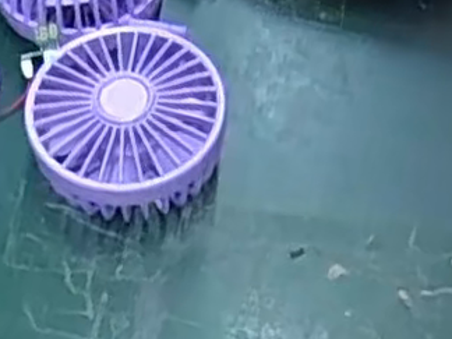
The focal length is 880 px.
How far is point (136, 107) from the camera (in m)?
0.374
